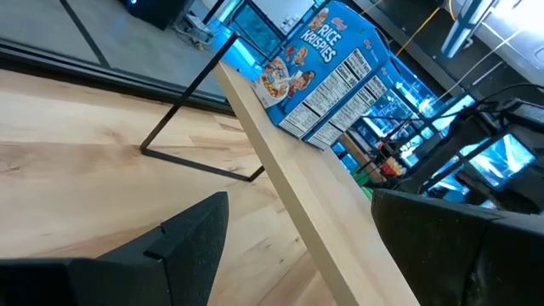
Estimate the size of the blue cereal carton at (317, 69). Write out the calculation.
Physical size ≈ 12.0 cm
Opposite edges: (269, 116), (368, 21)
Size in the image = √((368 − 269)² + (116 − 21)²) = 137 px
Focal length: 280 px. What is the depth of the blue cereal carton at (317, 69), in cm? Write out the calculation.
Distance = focal length × physical size ÷ size in the image = 280 × 12.0 ÷ 137 = 24.5 cm
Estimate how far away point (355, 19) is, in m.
0.242
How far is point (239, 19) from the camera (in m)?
3.399
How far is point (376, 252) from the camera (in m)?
0.231
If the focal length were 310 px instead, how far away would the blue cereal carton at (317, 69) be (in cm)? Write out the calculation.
Distance = focal length × physical size ÷ size in the image = 310 × 12.0 ÷ 137 = 27.2 cm
